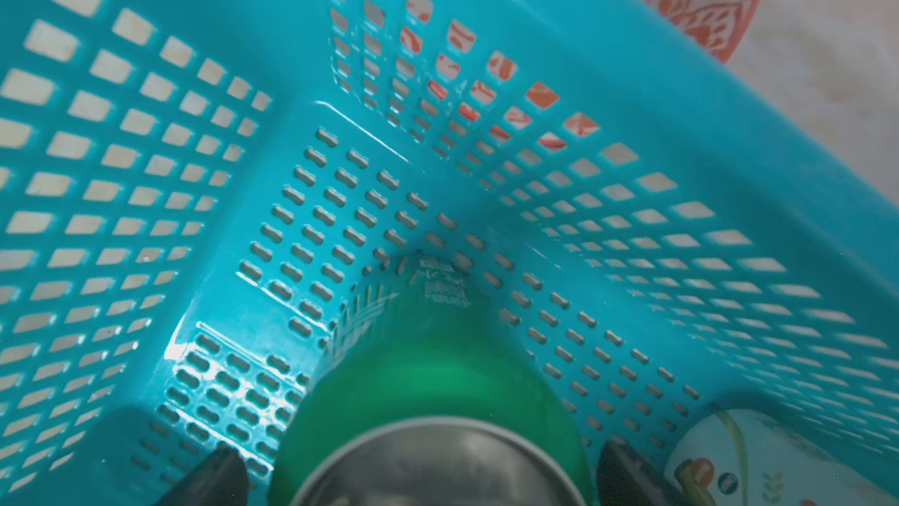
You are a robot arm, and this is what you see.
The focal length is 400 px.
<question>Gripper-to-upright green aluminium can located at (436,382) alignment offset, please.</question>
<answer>Right: 0.2cm; up: 3.0cm</answer>
